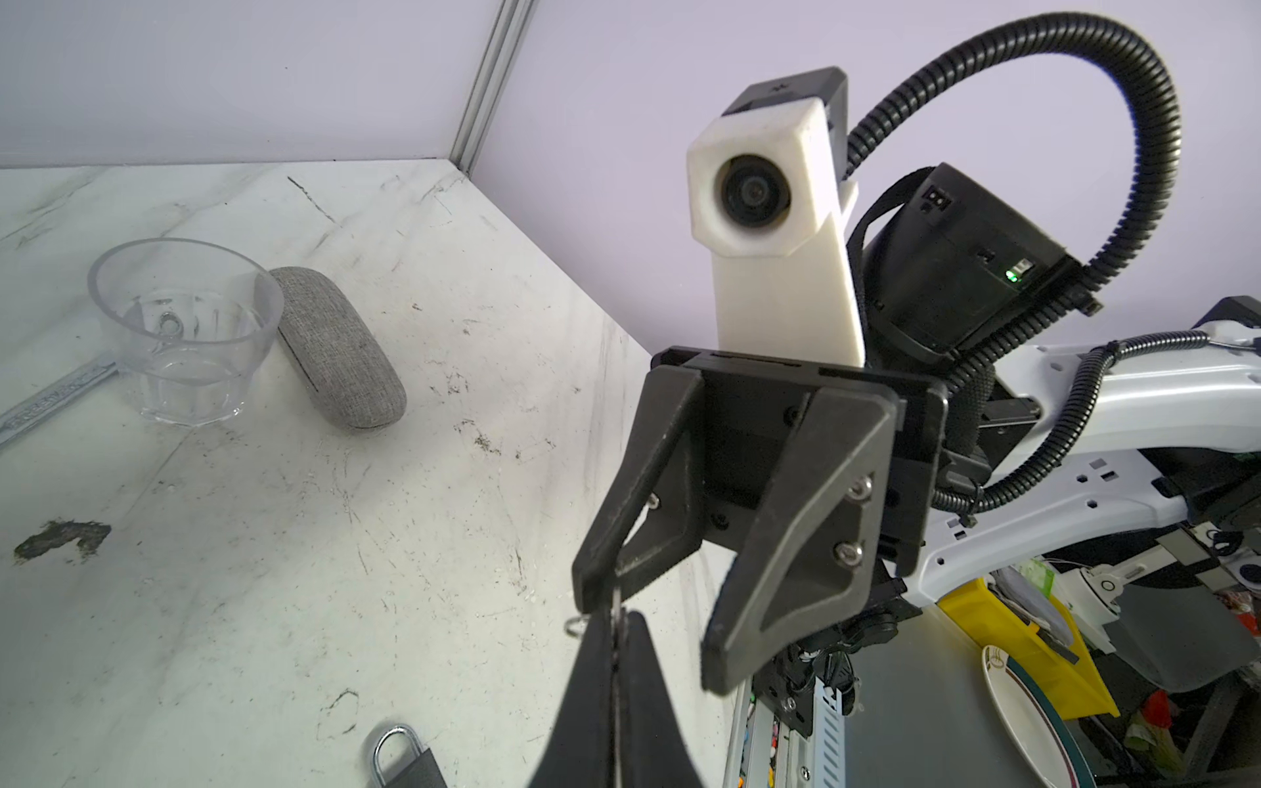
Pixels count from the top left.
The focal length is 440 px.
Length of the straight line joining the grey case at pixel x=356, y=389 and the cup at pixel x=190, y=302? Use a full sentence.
The actual distance between the grey case at pixel x=356, y=389 and the cup at pixel x=190, y=302 is close to 110 mm.
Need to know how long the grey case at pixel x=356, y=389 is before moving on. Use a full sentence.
At its longest, the grey case at pixel x=356, y=389 measures roughly 159 mm.
